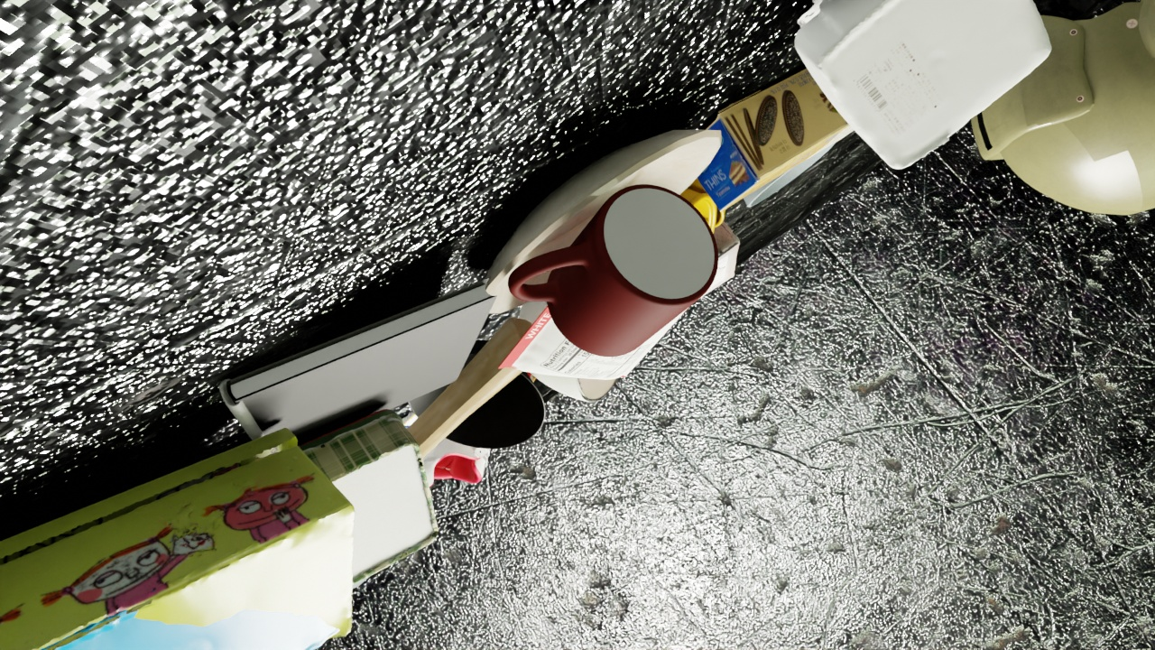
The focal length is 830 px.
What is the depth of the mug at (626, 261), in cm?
47.2
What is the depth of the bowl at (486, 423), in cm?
74.0
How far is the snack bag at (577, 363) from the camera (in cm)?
61.4
